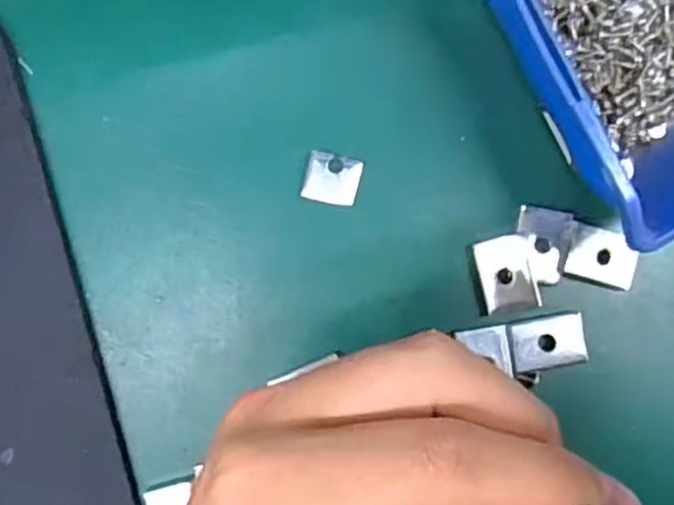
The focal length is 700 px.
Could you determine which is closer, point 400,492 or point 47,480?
point 400,492

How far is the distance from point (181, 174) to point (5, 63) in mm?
76

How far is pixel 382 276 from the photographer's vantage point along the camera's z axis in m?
0.26

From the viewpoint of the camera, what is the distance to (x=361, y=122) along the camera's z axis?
0.26 meters

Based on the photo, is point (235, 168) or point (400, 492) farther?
point (235, 168)

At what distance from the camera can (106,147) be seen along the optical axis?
259 millimetres

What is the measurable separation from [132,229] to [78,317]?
3.8cm

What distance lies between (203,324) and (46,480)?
0.262 ft

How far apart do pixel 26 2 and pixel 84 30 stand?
2.3 centimetres

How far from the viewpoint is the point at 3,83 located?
10.10 inches

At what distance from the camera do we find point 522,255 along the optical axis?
0.26 meters

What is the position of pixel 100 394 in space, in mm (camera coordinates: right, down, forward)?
(-88, 53, 260)

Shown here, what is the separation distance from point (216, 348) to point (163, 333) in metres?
0.02

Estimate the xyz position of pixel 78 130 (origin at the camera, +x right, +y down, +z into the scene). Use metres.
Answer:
(-0.096, -0.045, 0.259)

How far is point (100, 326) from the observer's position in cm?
26.2

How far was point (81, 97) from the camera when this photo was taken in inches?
10.18

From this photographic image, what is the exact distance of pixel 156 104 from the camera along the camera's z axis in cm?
25.9

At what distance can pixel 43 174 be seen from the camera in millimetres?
259

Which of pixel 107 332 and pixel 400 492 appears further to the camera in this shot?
pixel 107 332

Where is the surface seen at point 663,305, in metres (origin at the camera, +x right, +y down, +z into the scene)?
(0.125, 0.020, 0.267)

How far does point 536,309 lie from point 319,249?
0.277 ft
